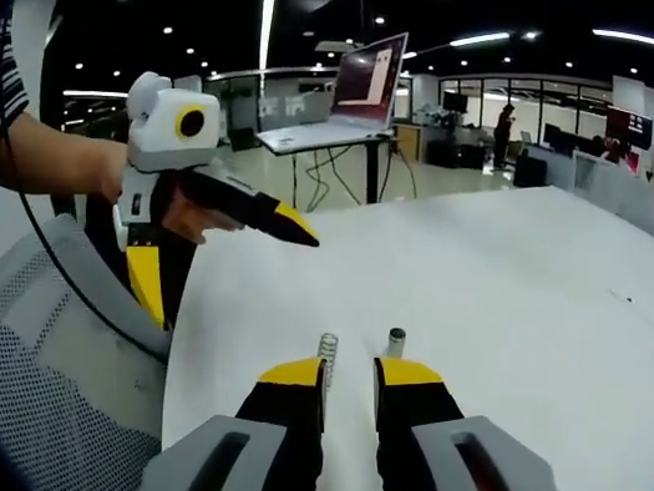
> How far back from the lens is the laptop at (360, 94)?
Approximately 61.2 centimeters.
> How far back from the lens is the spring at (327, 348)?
Approximately 22.1 centimeters.
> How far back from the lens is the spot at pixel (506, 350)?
Approximately 19.4 centimeters.
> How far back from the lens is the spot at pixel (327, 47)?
Approximately 412.9 centimeters.
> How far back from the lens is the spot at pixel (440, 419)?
Approximately 5.9 centimeters.
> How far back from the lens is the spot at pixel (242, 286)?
Approximately 32.3 centimeters.
